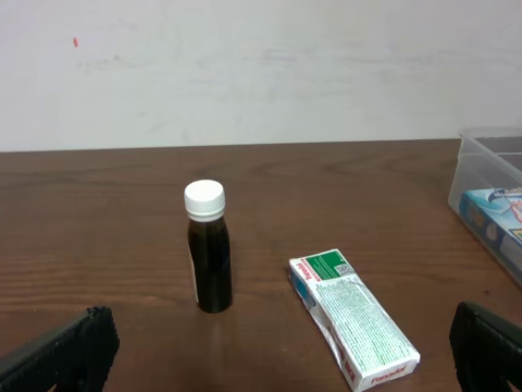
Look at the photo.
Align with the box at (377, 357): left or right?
Right.
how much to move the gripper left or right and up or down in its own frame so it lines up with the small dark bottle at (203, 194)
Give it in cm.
5.2 cm left and 4.0 cm down.
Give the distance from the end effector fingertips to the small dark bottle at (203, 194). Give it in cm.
About 17.4 cm.
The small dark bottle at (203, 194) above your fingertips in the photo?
Yes.
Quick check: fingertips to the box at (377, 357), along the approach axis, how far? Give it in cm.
About 9.7 cm.
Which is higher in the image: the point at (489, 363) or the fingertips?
The fingertips.
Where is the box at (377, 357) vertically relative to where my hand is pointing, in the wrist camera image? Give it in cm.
13.3 cm down.
